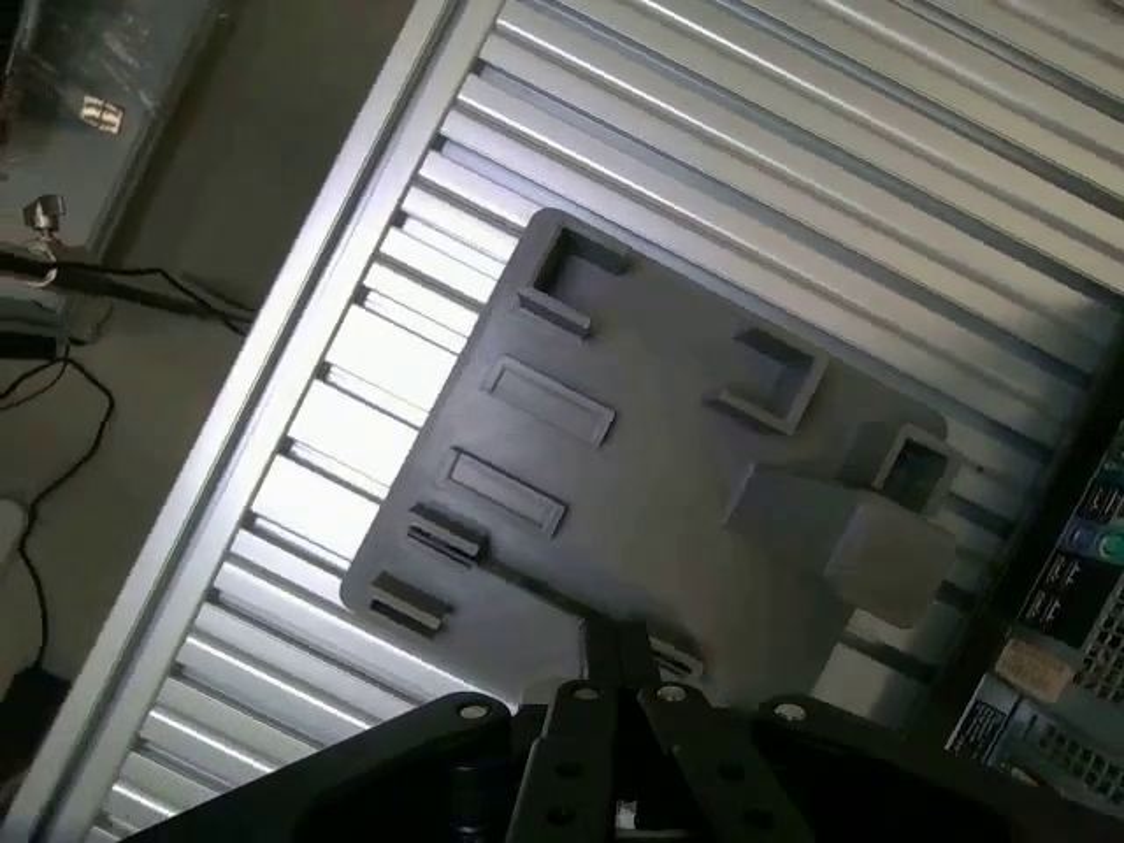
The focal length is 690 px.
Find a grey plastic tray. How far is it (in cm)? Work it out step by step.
Pixel: (615, 413)
Endpoints: (436, 405), (845, 620)
Size in the image = √((845 - 436)² + (620 - 405)²) = 462 px
Actual size ≈ 21.4 cm
Distance from the camera = focal length × actual size / size in the image = 690 × 21.4 / 462 = 32.0 cm
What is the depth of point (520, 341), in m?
0.32
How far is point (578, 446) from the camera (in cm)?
31.5
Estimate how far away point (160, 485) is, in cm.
118.5
